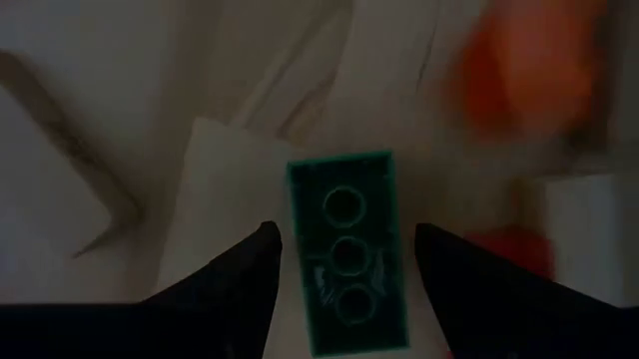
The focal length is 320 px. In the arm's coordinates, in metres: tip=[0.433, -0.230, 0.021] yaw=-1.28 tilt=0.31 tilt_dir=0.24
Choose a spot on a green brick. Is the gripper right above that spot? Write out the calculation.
Green brick: pixel (347, 248)
Spot straight below the gripper: (351, 238)
Error right in the image ≈ -0.002 m
Error up in the image ≈ -0.002 m
Image right, in the arm's axes = (cos(yaw), sin(yaw)) = (cos(-1.28), sin(-1.28)) = (0.287, -0.958)
Image up, in the arm's axes = (-sin(yaw), cos(yaw)) = (0.958, 0.287)
Move = error right · image right + error up · image up = -0.002 · (0.287, -0.958) + (-0.002) · (0.958, 0.287) = (-0.002, 0.001) m
New position = tip + move = (0.433, -0.230) + (-0.002, 0.001) = (0.431, -0.229) m
Length of the move = √((-0.002)² + 0.001²) = 0.002 m
Lined up (within 0.02 m)? 0.002 < 0.02, so yes
